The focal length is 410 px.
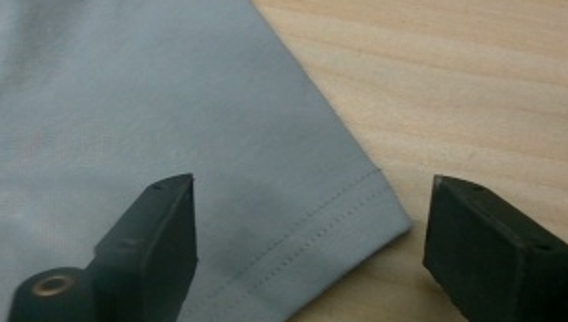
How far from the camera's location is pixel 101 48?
0.143 meters

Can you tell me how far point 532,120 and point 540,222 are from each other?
30 millimetres

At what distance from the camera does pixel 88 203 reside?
0.415ft

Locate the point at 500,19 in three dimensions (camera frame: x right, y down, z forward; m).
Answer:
(0.069, -0.045, 0.133)

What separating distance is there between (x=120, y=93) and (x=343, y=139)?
75 millimetres

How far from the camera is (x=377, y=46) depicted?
0.133 meters

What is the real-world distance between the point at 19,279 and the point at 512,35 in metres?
0.169

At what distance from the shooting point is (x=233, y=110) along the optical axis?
0.429 ft

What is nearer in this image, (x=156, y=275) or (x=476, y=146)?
(x=156, y=275)

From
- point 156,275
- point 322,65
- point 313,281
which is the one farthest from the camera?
point 322,65

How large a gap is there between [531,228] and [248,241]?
72 mm

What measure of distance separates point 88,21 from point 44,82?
0.027 metres

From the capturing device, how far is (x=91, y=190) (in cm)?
12.8

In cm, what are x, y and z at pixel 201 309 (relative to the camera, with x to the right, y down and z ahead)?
(-2.3, 4.2, 11.4)

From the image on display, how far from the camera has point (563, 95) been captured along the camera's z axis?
12.3 centimetres

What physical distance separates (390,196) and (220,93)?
0.062 m

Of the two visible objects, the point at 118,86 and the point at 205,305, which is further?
the point at 118,86

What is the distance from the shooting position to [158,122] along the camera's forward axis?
0.132 meters

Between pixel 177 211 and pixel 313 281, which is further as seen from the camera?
pixel 313 281

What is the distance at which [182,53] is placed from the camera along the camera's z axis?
139 mm

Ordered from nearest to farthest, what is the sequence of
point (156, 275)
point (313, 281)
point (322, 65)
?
point (156, 275) → point (313, 281) → point (322, 65)

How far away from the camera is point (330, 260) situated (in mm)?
113

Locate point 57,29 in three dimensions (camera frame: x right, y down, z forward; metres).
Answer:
(-0.082, -0.047, 0.148)
